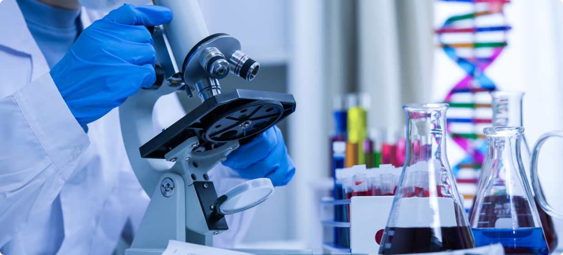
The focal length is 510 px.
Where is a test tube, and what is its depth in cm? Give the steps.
Pixel: (401, 148)
Endpoints: (398, 166), (403, 127)
Span in pixels = sqrt((403 - 398)^2 + (166 - 127)^2) = 39 px
True span: about 5.5 cm
Depth = focal length * true span / span in pixels = 510 * 5.5 / 39 = 71.9 cm
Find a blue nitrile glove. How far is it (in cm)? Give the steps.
Pixel: (263, 158)
Endpoints: (226, 157), (292, 162)
Span in pixels = sqrt((292 - 226)^2 + (162 - 157)^2) = 66 px
True span: about 6.9 cm
Depth = focal length * true span / span in pixels = 510 * 6.9 / 66 = 53.3 cm
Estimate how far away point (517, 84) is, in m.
0.927
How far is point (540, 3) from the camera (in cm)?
88.5
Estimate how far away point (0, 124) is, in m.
0.405
